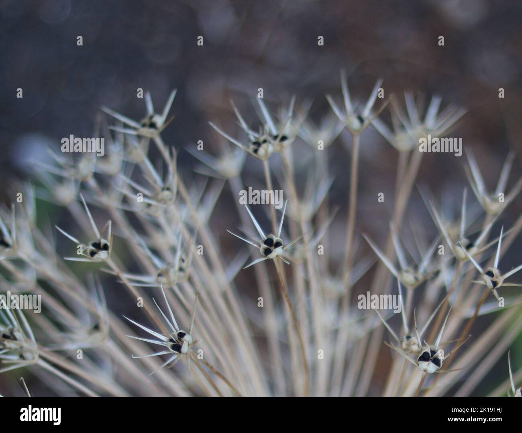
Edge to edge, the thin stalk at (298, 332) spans 0.1 centimetres.
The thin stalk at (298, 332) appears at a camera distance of 19.7 centimetres.
